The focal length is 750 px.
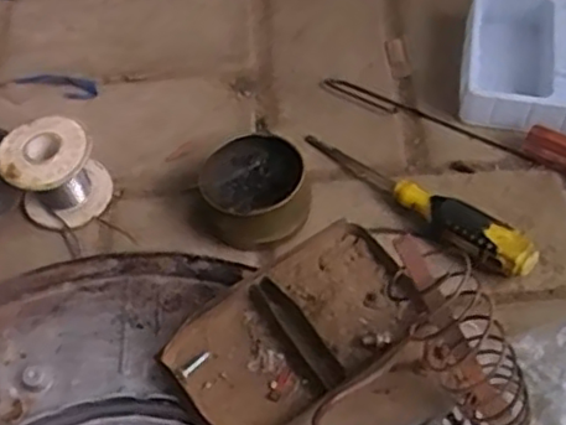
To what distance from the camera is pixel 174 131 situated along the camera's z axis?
51.5 centimetres

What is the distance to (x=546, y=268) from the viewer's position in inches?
17.45

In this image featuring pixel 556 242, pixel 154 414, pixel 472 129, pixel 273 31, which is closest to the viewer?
pixel 154 414

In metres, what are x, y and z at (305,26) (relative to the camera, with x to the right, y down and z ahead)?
(0.017, -0.139, 0.561)

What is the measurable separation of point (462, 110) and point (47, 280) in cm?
28.7

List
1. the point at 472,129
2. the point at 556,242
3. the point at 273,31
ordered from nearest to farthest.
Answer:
the point at 556,242, the point at 472,129, the point at 273,31

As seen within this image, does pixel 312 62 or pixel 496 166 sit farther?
pixel 312 62

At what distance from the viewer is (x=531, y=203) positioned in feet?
1.53

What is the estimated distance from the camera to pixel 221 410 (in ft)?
1.08

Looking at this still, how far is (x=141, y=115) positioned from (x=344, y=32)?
6.36 inches

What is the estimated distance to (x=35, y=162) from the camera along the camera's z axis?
44.2 centimetres

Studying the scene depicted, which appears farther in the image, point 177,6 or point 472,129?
point 177,6

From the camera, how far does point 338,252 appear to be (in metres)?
0.36

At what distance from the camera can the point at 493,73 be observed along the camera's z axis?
56.6cm

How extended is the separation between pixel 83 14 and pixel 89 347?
31.5 cm

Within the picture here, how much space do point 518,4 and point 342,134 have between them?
16.8 centimetres

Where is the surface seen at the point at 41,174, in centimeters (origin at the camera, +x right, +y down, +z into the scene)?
(-13.8, -2.2, 43.6)

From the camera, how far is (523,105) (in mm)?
481

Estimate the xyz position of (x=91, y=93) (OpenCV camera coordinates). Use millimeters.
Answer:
(-136, -84, 536)

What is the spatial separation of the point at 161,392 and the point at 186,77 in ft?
0.88

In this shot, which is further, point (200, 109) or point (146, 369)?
point (200, 109)

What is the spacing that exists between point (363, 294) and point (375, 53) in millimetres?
247

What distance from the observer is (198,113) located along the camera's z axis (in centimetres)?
52.4
